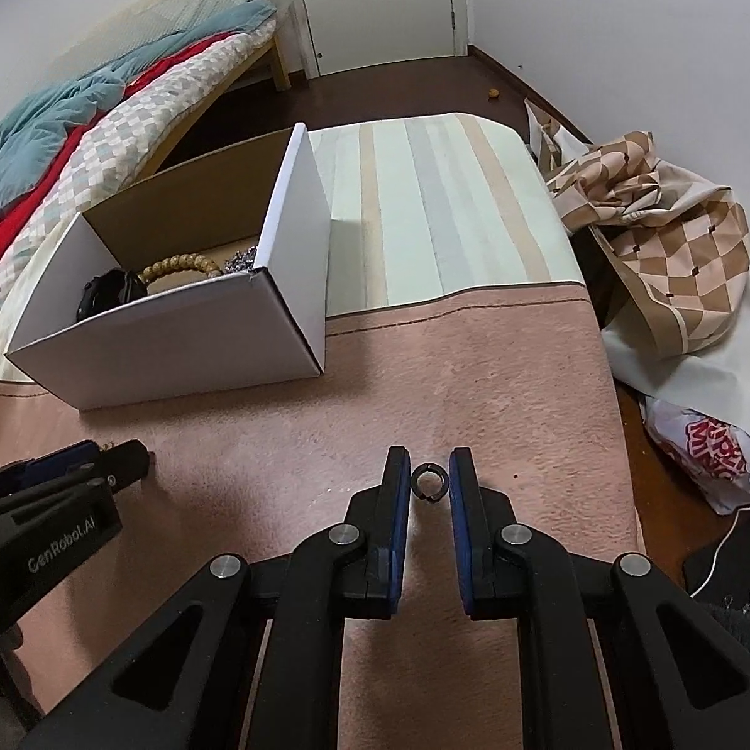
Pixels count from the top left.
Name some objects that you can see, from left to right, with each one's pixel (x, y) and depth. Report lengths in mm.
black watch: [117, 286]; 203 mm
wooden bead bracelet: [183, 262]; 218 mm
white cardboard box: [265, 324]; 135 mm
brown checkered bag: [676, 239]; 509 mm

